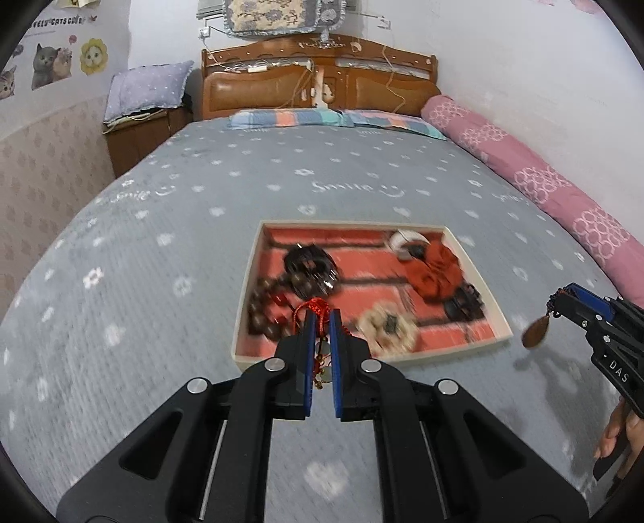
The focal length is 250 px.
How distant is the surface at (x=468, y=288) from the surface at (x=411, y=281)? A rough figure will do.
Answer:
8 centimetres
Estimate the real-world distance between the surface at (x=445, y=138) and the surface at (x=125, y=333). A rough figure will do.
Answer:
165 centimetres
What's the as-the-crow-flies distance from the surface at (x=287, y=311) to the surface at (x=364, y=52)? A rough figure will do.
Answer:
190 centimetres
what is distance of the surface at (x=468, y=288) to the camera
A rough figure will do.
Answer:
29 centimetres
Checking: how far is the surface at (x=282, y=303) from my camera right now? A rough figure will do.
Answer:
30 centimetres
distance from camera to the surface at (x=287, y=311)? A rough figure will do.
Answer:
30 centimetres
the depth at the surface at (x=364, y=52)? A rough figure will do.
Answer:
134 centimetres
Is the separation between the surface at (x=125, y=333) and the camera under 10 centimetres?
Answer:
no
